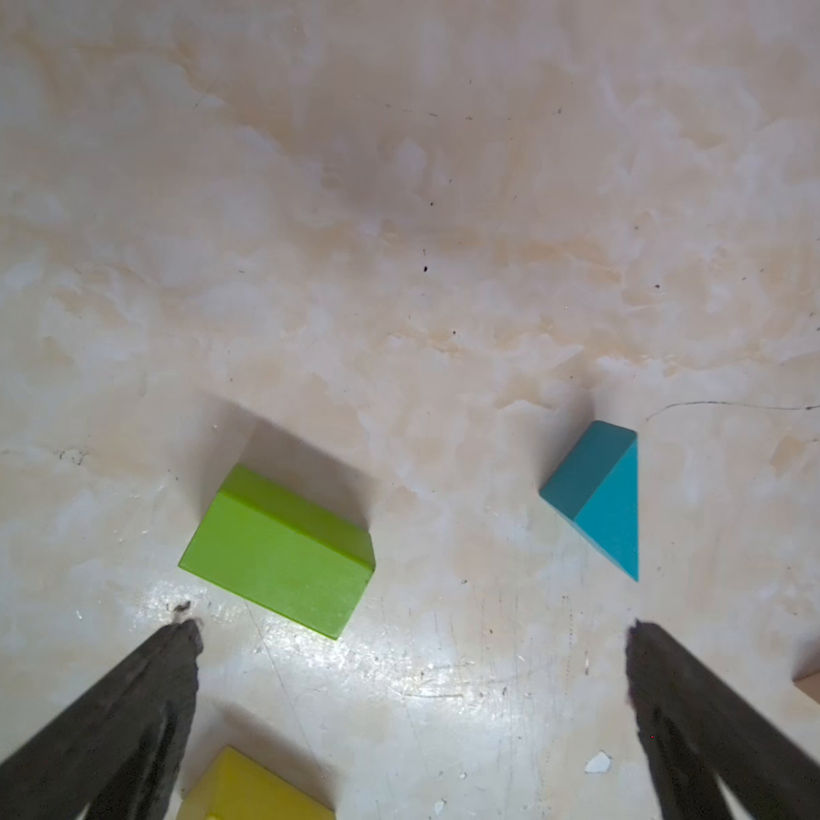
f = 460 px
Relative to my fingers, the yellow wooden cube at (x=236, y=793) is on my left.
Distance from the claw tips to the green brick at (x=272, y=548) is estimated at 73 mm.
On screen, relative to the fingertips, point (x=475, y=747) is lower.
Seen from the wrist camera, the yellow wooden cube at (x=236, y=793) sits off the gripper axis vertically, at 119 mm down.
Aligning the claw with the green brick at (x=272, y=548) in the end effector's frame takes 44 mm left and 25 mm down.
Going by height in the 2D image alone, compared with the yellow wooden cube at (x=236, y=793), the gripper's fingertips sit higher.
